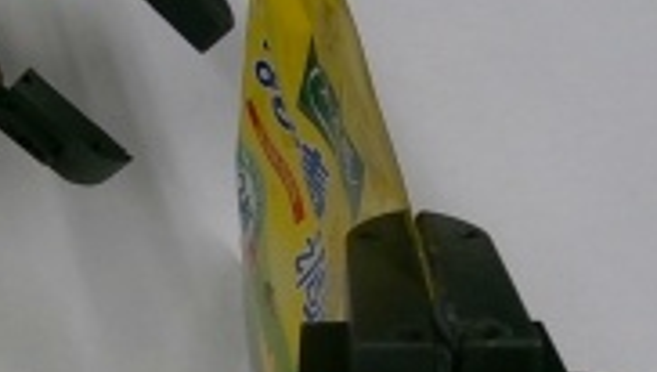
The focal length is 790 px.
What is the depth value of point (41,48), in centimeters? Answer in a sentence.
The camera is separated from point (41,48) by 35.4 centimeters.

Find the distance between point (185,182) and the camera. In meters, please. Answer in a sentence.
Point (185,182) lies at roughly 0.328 meters from the camera.

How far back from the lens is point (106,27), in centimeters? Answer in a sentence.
Relative to the camera, point (106,27) sits at a depth of 36.3 centimeters.

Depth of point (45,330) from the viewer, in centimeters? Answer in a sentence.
The camera is separated from point (45,330) by 29.2 centimeters.

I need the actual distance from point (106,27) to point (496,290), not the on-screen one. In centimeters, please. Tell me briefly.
Straight-line distance, point (106,27) to point (496,290): 31.1 centimeters.

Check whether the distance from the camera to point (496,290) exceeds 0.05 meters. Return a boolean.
True

